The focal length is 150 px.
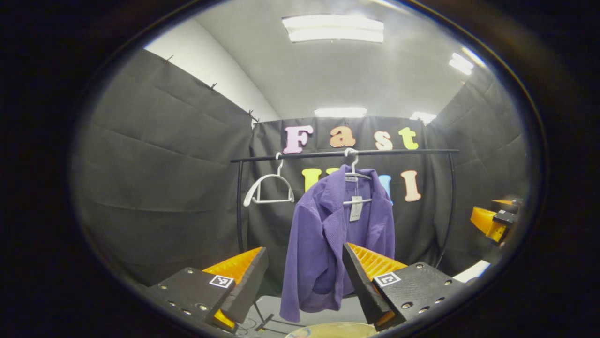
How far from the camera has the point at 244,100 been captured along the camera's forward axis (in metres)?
1.675

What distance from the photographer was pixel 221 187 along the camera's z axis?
3.272 feet

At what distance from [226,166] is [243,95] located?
122.8 cm

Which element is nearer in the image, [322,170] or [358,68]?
[322,170]

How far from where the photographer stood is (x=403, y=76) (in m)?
1.470

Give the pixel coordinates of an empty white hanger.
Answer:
[267,190]

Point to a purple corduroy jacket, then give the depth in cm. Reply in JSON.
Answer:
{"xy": [328, 239], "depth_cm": 33.0}

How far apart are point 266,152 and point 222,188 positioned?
0.563 m

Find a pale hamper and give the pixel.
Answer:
[331,330]

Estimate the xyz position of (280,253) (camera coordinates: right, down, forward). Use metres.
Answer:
(-0.158, 0.761, 1.039)

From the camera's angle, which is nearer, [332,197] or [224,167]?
[332,197]

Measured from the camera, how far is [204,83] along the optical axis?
0.830 metres

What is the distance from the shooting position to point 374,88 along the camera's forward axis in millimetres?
1986

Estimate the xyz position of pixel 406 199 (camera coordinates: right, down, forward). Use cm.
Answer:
(92.1, 28.1, 102.9)

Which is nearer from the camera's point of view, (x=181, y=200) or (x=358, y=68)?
(x=181, y=200)

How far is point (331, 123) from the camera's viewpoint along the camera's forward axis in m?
1.400

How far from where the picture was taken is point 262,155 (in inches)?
53.10

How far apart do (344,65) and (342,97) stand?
84.4 centimetres

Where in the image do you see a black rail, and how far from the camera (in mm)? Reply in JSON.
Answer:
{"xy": [325, 155], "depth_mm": 521}

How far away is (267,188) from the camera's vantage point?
1.250 m

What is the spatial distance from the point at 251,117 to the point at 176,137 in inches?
38.24
